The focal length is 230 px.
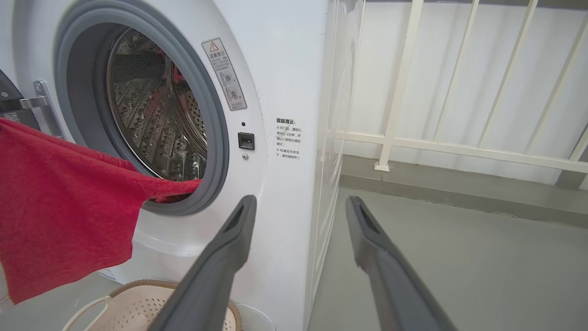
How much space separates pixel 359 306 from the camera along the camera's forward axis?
23.45 inches

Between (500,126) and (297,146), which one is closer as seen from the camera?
(297,146)

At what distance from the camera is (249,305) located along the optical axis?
0.449m

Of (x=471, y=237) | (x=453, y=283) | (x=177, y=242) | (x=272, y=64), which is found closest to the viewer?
(x=272, y=64)

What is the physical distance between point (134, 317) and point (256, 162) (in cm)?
47.8

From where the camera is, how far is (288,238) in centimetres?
33.3

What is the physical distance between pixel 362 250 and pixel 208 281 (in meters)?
0.056

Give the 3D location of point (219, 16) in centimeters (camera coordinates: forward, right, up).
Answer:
(23.0, -7.5, 17.7)

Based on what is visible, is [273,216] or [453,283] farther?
[453,283]

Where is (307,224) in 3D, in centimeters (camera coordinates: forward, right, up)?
(31.1, 2.0, -5.4)

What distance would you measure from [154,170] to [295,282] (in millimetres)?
400

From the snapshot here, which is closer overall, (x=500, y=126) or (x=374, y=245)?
(x=374, y=245)

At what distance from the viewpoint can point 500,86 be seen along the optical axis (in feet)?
2.945

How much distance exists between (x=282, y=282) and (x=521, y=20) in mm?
1324

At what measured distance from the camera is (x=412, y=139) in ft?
3.591

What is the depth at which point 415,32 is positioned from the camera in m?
0.868

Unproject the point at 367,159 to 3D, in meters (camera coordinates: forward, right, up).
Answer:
(1.268, 0.423, 0.147)

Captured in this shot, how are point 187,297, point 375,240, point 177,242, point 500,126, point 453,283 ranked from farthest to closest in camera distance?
point 500,126, point 453,283, point 177,242, point 375,240, point 187,297

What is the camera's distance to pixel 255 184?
328 mm

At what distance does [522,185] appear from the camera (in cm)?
105.1

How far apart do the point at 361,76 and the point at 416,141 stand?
41.2 cm

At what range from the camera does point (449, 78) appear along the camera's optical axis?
3.263 ft

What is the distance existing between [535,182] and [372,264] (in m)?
1.565
